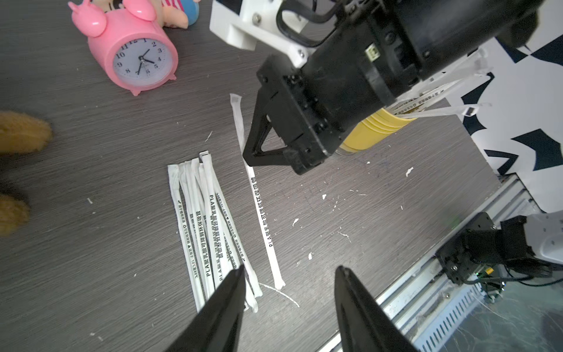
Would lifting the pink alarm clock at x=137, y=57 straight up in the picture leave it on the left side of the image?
yes

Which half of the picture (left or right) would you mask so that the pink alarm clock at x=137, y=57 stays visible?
right

